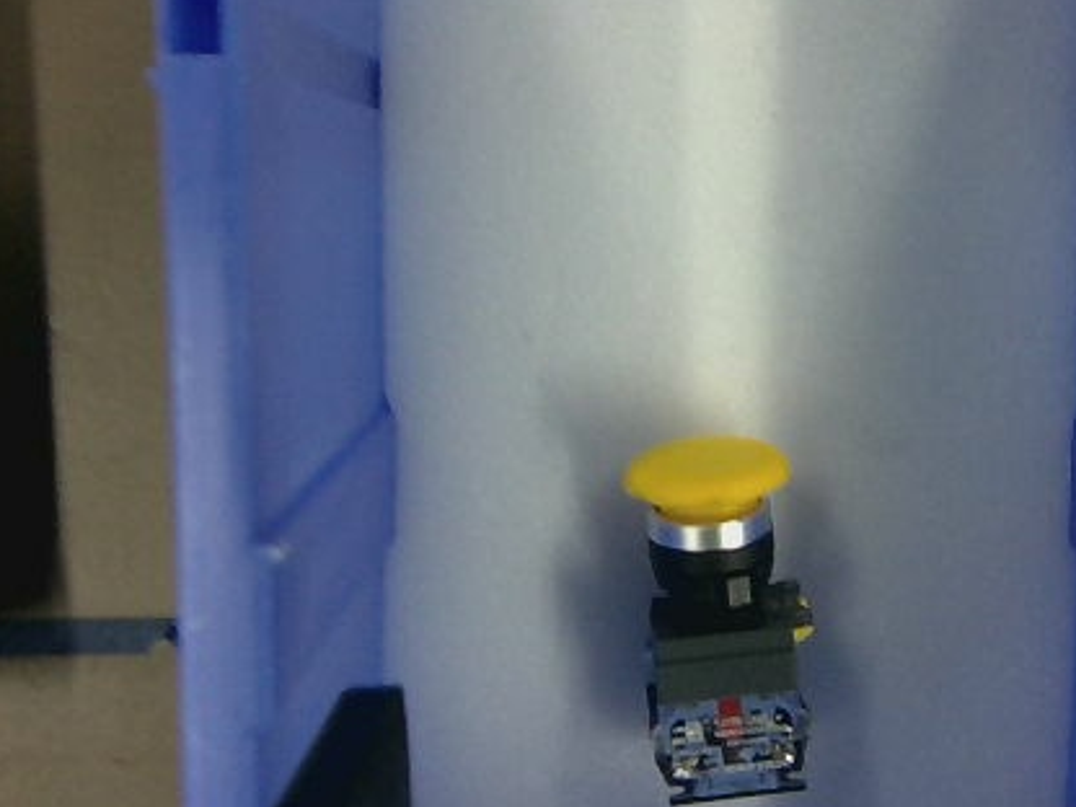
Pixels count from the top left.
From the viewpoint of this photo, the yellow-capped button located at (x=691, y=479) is 281 mm away.
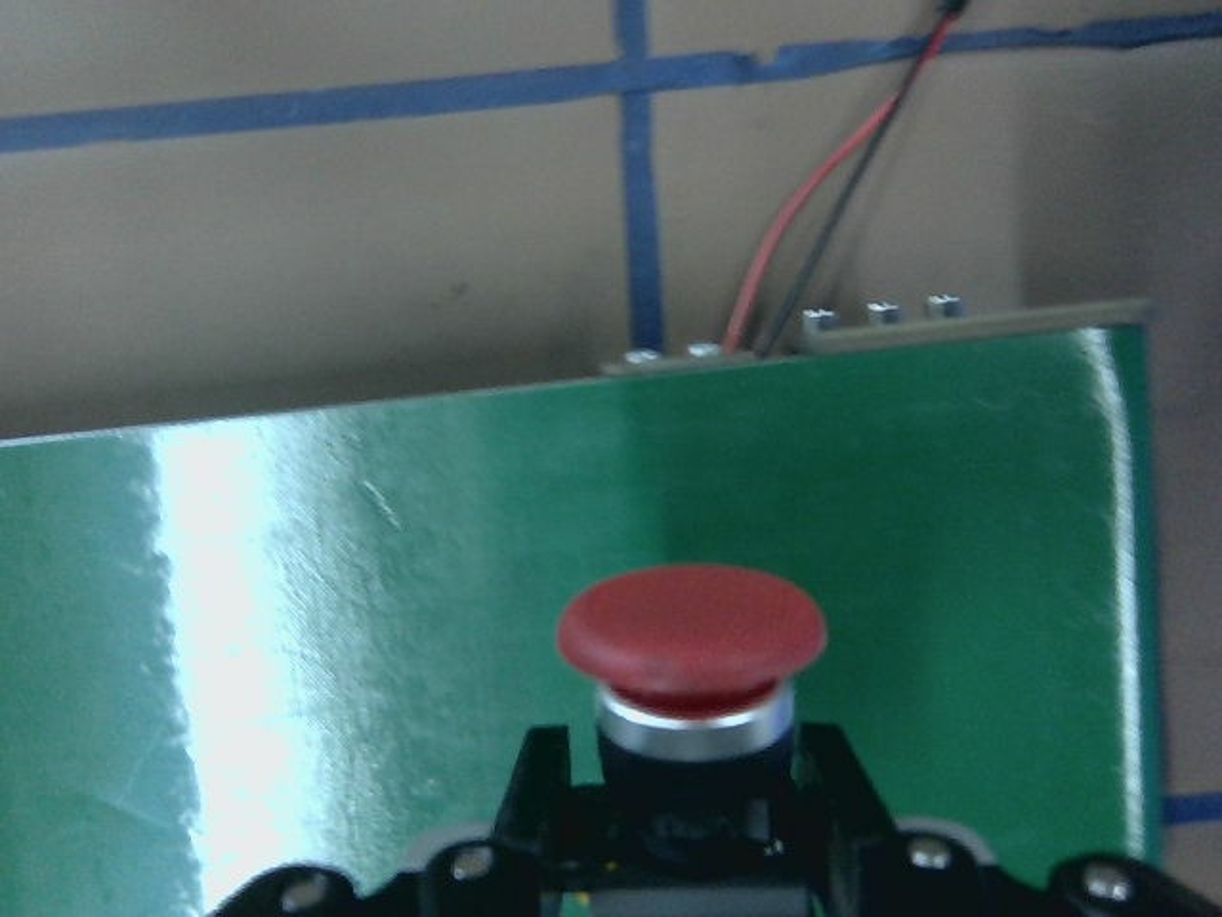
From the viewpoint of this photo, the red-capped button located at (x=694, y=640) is 150 mm away.
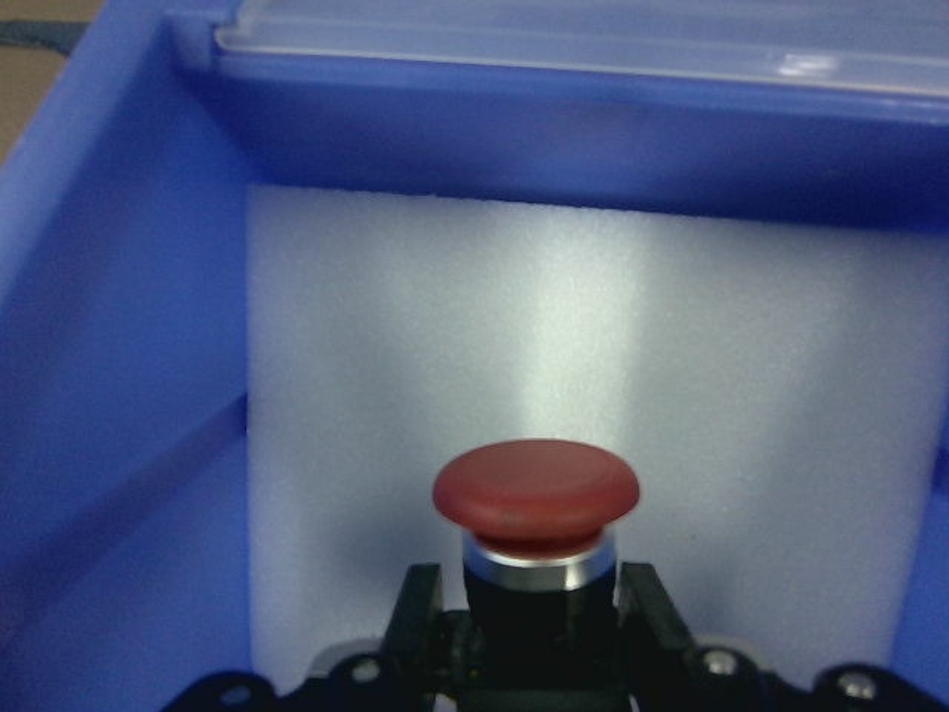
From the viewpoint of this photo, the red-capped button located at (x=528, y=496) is 133 mm away.
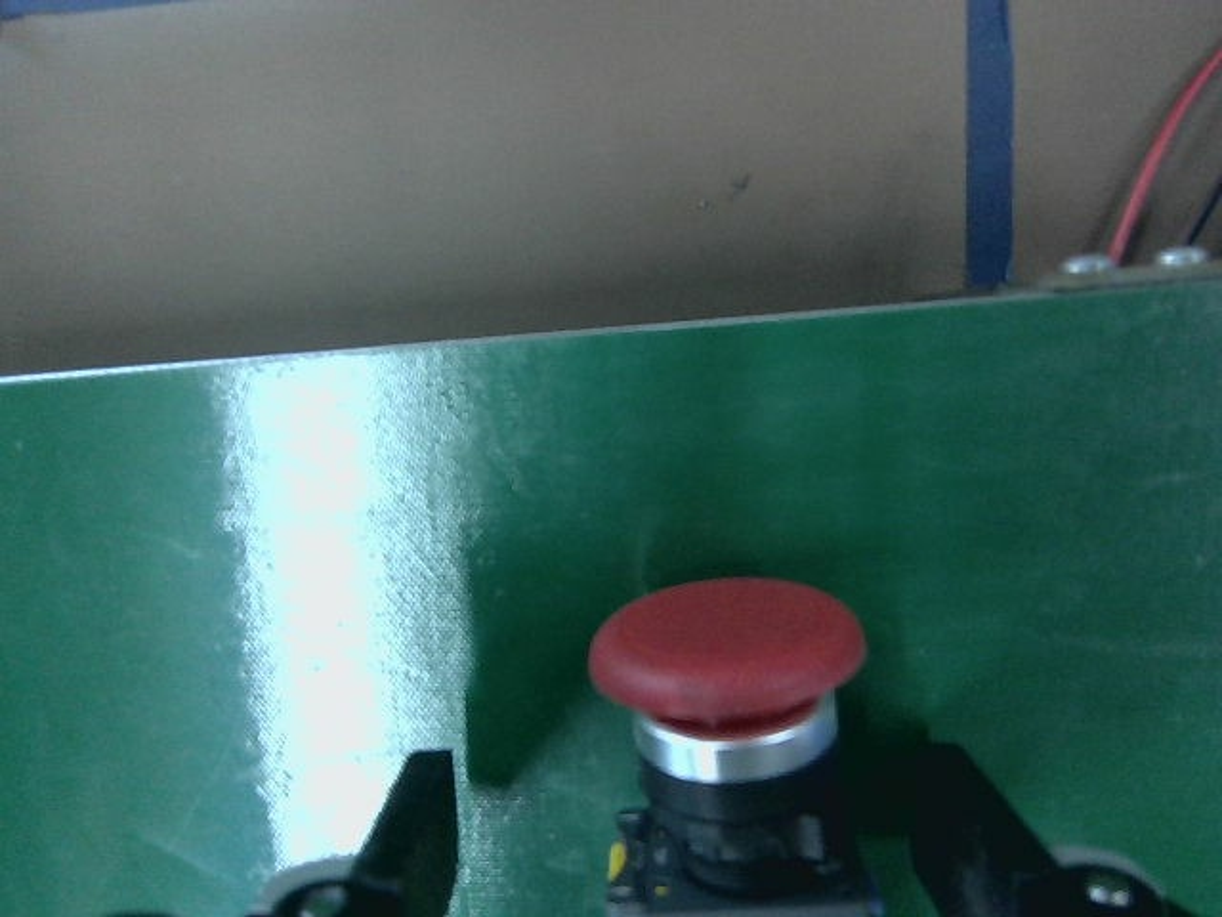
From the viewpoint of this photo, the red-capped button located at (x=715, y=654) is 130 mm away.
